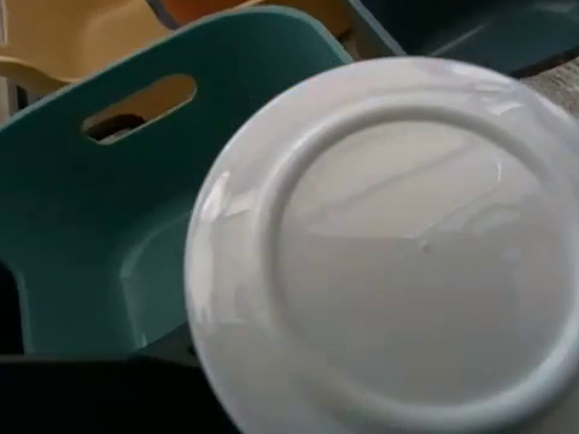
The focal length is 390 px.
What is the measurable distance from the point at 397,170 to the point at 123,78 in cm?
13.5

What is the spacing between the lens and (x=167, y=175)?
19.8cm

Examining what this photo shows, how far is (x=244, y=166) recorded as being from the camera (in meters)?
0.064

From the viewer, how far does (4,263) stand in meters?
0.164

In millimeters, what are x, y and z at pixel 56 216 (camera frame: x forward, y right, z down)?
(183, -106, 0)

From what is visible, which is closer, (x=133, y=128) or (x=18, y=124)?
(x=18, y=124)

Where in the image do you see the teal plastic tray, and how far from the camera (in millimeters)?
(68, 241), 187 millimeters

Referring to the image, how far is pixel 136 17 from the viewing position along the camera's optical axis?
0.281 metres

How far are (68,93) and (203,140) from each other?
5.7 cm

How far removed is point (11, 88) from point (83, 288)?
0.168 m

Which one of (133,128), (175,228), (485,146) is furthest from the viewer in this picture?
(175,228)

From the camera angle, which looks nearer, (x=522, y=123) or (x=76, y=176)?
(x=522, y=123)

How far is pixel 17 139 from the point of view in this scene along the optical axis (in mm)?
160

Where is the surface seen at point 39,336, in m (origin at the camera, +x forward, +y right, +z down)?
(0.157, -0.098, 0.047)

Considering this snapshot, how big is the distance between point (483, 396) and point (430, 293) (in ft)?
0.050

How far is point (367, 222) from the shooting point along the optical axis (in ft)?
0.195

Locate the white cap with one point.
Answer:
[428,252]

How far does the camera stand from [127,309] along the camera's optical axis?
0.620 ft

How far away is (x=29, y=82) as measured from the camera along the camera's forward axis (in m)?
0.189
